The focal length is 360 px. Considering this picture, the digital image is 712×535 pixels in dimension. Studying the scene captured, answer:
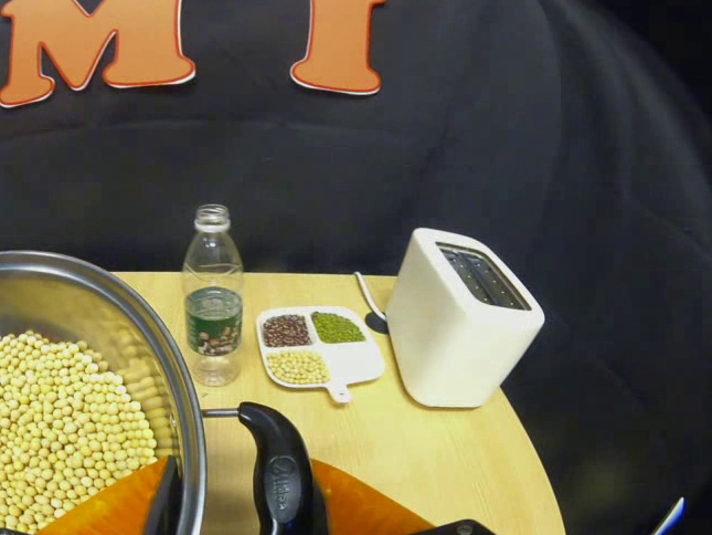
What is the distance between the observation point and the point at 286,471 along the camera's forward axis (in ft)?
0.321

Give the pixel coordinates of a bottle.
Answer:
(213, 296)

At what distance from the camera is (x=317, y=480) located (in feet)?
0.337

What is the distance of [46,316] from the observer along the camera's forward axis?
0.476 feet

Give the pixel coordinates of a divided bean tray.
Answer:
(319, 346)

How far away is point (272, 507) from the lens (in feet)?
0.281

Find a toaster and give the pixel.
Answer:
(466, 318)

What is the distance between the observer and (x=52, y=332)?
14.9 centimetres

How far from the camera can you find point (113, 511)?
61 millimetres
